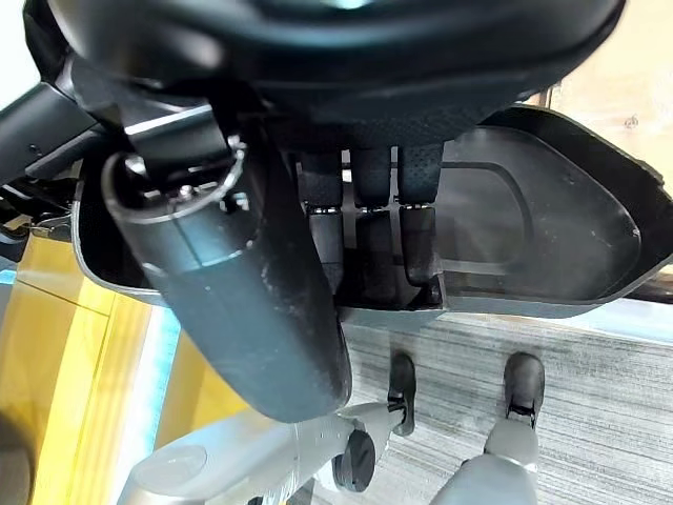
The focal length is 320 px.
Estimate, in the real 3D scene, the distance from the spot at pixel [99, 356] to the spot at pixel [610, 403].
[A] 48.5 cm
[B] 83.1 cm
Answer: B
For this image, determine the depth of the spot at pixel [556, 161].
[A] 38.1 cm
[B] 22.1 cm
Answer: B
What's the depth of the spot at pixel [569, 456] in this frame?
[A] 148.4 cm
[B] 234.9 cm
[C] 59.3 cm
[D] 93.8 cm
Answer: C
